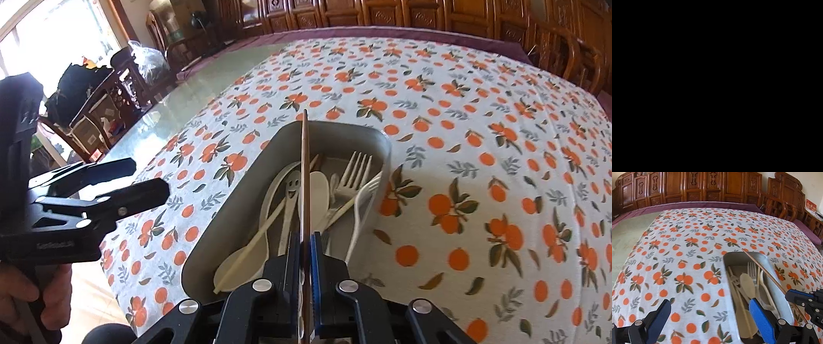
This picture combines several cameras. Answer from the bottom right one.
Measured from the camera, the farther of point (678, 223) and the tablecloth near (682, 274) is point (678, 223).
The tray near (762, 261) sits 280 mm from the camera.
Seen from the camera, point (672, 248) lies at a depth of 338 mm.
